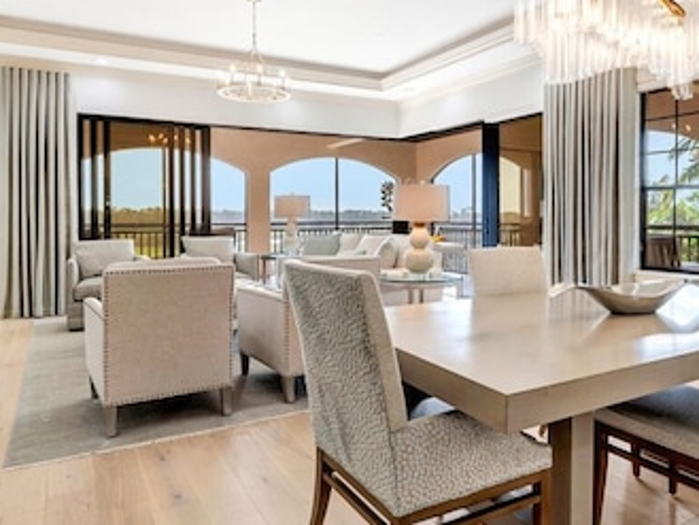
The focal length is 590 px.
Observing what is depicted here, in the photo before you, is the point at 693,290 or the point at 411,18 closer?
the point at 693,290

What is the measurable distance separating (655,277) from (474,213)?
3.19 m

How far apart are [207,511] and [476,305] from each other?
1277mm

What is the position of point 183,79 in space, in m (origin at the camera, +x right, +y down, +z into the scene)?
(-1.87, -2.12, 6.92)

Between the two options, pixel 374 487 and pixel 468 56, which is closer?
pixel 374 487

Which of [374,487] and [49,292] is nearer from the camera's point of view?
[374,487]

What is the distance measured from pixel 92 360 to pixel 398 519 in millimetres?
2371

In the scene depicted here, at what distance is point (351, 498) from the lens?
1691 millimetres

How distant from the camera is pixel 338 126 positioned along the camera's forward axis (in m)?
7.82

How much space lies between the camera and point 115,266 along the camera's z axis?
9.83 ft

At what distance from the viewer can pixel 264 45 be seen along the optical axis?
6.01 metres

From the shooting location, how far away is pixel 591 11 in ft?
6.86

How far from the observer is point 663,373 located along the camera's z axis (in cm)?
145

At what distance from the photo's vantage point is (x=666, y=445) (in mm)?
1678

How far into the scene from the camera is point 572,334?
69.4 inches

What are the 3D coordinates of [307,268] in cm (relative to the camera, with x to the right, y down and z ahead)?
(-10, 1, 154)

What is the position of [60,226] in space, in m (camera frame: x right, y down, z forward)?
(-2.95, -0.39, 6.45)

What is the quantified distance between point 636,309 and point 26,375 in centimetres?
389

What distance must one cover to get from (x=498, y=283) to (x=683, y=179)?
266 cm

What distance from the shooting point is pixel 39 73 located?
20.8ft

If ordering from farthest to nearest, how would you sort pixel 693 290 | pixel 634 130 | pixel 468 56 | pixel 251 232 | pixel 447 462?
pixel 251 232, pixel 468 56, pixel 634 130, pixel 693 290, pixel 447 462

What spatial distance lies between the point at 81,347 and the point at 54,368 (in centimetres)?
63

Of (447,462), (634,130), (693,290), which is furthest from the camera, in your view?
(634,130)
